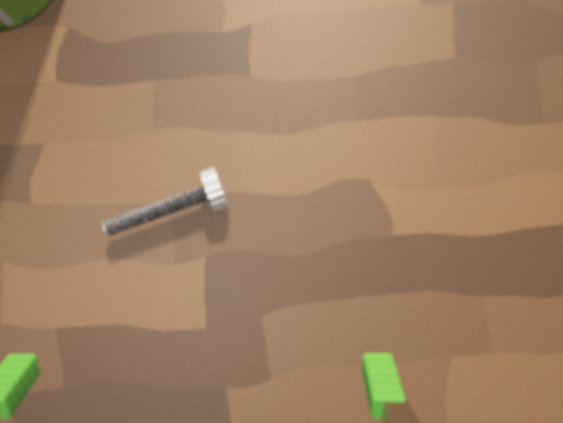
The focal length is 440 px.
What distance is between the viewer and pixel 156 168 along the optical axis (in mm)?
157

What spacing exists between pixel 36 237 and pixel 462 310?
14.8 centimetres

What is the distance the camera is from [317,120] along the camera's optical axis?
16.0 cm

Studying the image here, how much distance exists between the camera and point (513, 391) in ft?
0.47

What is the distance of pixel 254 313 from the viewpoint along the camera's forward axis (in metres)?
0.15

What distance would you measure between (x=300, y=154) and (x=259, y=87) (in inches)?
1.15

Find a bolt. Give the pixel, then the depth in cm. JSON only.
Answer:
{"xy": [171, 205], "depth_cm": 14.4}

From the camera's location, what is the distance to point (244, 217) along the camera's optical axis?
0.504 ft

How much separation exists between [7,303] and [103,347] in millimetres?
36

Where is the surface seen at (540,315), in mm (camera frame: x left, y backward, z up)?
(-87, -148, -35)

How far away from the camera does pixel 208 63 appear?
0.535 feet

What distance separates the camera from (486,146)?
0.519 feet

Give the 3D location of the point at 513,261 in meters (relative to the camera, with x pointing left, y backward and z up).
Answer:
(-0.079, -0.151, -0.017)

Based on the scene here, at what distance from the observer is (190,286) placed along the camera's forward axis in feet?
0.49
